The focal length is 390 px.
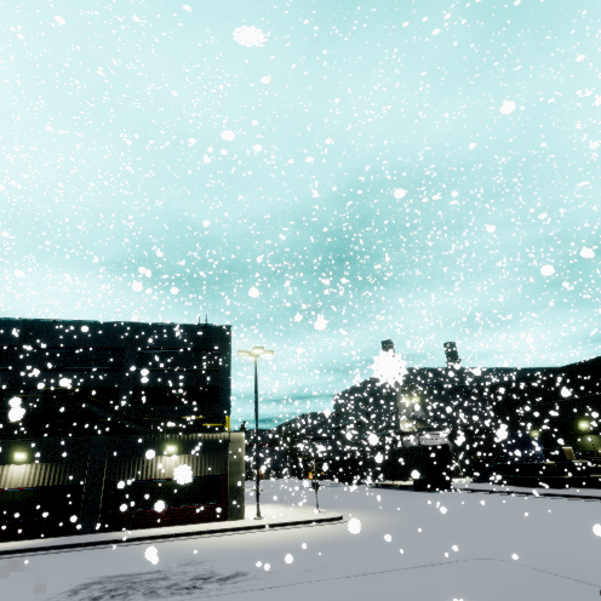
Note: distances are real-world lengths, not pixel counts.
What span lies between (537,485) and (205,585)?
30181 mm

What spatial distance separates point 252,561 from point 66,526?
529 inches

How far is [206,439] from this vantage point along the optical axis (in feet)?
80.7

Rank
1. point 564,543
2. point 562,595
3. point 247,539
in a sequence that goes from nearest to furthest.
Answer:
point 562,595 < point 564,543 < point 247,539

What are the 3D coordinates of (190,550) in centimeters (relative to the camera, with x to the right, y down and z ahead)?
(-461, 1051, 1643)

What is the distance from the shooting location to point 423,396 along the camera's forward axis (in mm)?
56909

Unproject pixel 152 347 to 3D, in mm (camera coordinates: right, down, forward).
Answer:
(-12947, 4164, 33597)

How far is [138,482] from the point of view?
22.8m

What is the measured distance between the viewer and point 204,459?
79.1ft

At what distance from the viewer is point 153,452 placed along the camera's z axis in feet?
21.7

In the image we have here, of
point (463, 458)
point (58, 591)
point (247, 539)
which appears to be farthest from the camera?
point (463, 458)

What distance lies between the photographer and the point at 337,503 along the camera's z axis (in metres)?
31.9

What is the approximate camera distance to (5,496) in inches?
823

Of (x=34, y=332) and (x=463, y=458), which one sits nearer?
(x=34, y=332)

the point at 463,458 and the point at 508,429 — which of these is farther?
the point at 463,458

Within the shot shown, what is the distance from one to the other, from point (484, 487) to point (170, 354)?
98.3ft

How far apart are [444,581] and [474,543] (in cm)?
634

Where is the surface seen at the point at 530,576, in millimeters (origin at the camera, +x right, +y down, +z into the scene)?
(5510, 6657, 9631)

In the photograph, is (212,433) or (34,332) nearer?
(212,433)

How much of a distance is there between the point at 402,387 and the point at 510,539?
42452mm

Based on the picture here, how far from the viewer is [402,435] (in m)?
52.7

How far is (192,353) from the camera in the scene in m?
34.5

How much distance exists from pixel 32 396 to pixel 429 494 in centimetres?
3351
